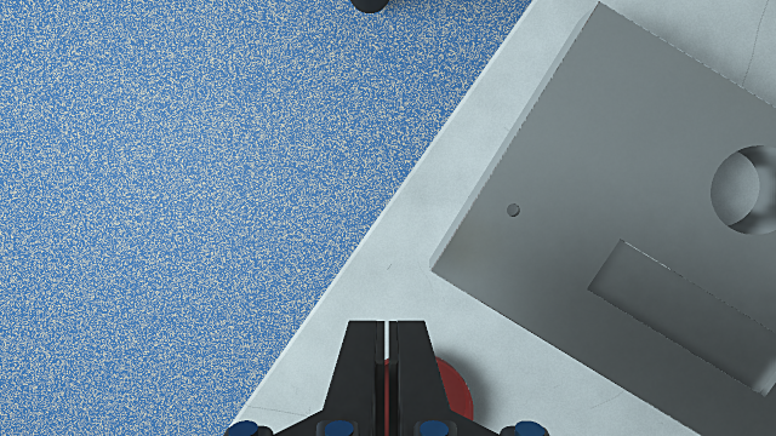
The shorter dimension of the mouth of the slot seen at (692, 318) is 2.6 cm.
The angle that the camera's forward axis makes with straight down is 6 degrees.
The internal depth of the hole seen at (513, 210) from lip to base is 0.5 cm.
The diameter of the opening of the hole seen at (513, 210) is 0.6 cm.
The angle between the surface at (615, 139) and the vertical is 90 degrees.
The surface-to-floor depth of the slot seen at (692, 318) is 0.4 cm.
